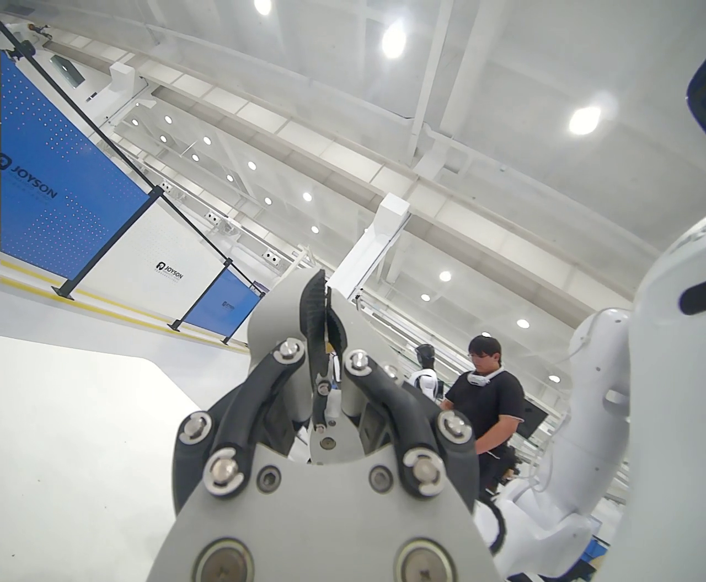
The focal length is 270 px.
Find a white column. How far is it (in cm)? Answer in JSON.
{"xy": [390, 219], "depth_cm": 670.7}
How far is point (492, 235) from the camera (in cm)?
681.3
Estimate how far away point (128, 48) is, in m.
7.65
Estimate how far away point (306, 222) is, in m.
8.57
